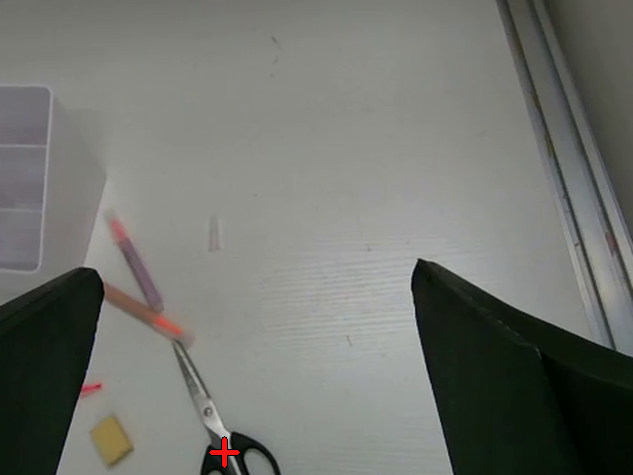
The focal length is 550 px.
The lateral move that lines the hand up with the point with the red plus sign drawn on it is 1.4 inches to the left.
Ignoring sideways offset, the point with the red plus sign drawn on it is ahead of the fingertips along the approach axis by 1.8 inches.
